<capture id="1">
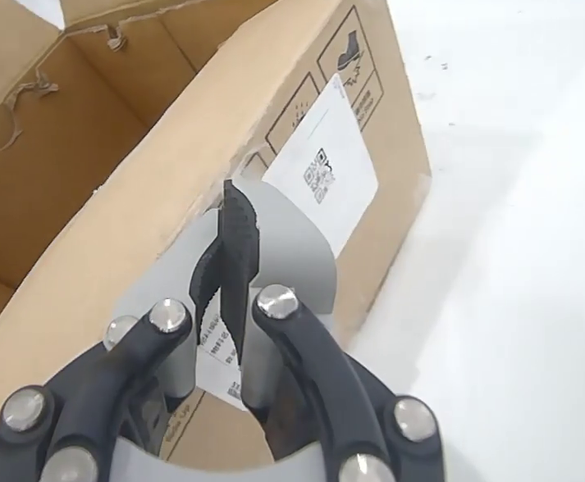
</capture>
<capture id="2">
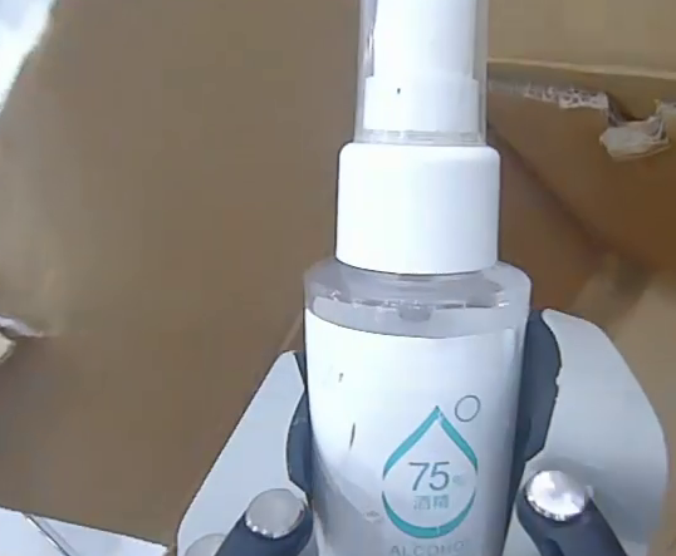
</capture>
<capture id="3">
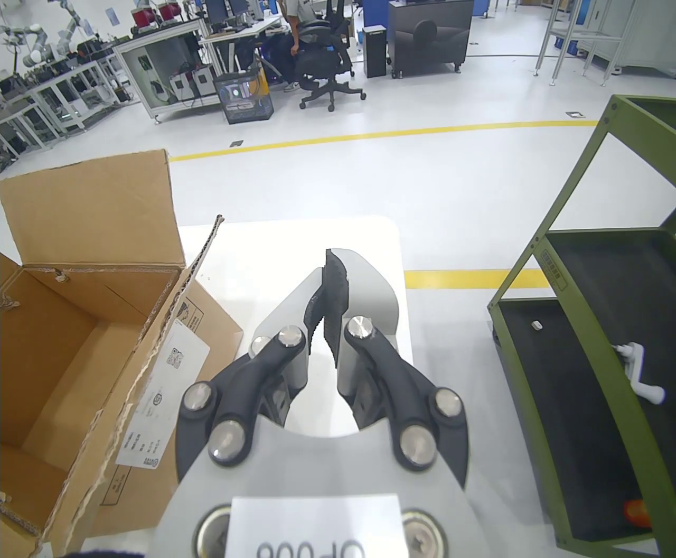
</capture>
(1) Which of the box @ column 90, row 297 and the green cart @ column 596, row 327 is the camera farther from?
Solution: The green cart.
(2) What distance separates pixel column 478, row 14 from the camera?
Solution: ~163 inches.
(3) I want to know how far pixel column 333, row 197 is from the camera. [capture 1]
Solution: ~7 inches.
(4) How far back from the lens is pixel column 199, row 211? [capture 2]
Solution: ~9 inches.
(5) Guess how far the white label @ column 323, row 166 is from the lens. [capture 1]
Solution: ~7 inches.
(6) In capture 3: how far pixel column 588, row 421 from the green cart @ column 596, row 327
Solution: ~15 inches.
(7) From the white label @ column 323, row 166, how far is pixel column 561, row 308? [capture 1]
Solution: ~6 inches.
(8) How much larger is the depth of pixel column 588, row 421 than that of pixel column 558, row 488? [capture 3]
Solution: ~3 inches.
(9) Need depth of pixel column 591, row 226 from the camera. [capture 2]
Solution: ~12 inches.
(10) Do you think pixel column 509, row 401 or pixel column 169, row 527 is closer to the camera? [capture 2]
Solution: Pixel column 509, row 401.
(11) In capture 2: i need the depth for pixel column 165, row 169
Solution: ~9 inches.
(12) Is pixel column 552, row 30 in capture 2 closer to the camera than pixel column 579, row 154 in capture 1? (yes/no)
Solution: Yes.
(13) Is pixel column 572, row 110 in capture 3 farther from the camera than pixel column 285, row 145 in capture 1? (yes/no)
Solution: Yes.
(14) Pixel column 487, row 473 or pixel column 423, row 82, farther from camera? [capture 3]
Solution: Pixel column 423, row 82.
